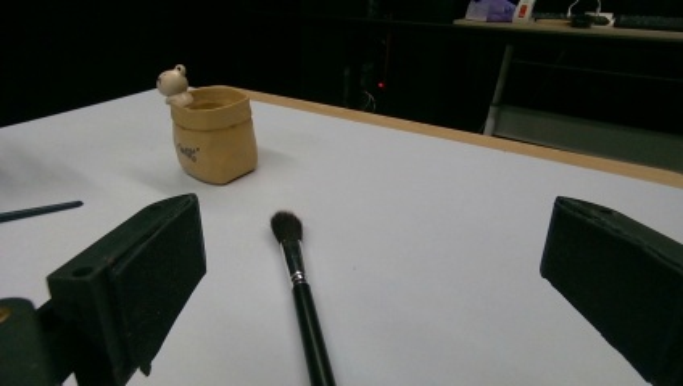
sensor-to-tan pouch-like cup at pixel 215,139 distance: 0.318 metres
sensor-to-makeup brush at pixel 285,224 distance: 0.261 metres
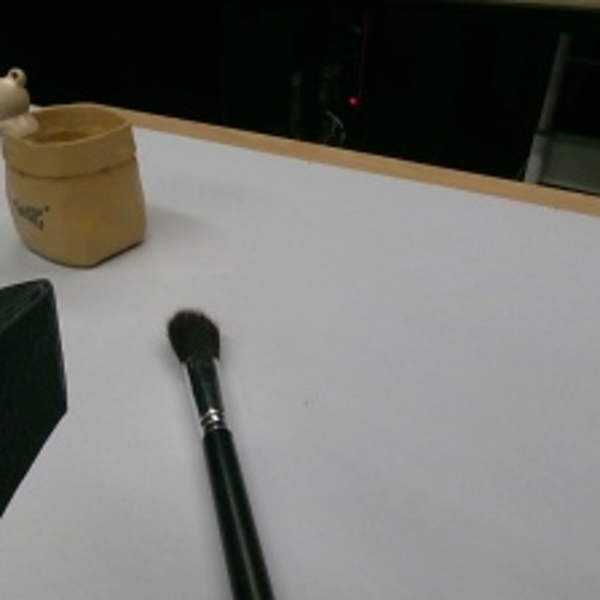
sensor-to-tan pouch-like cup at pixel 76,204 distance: 0.322 metres
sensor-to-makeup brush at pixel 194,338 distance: 0.259 metres
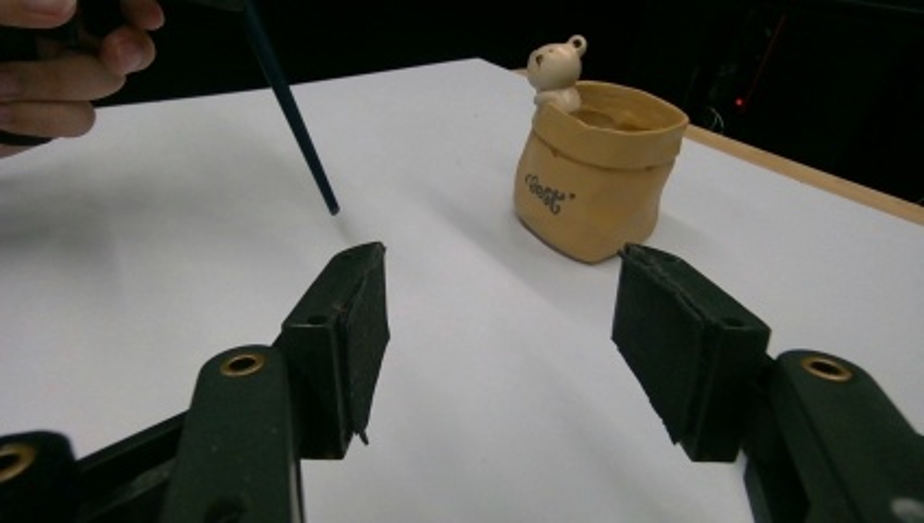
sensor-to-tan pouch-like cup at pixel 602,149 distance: 0.222 metres
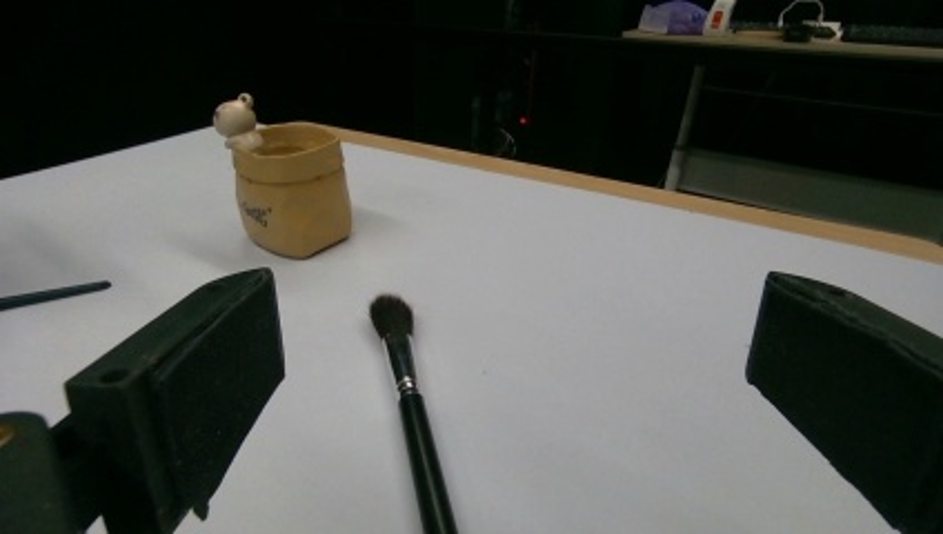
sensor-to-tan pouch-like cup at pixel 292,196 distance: 0.320 metres
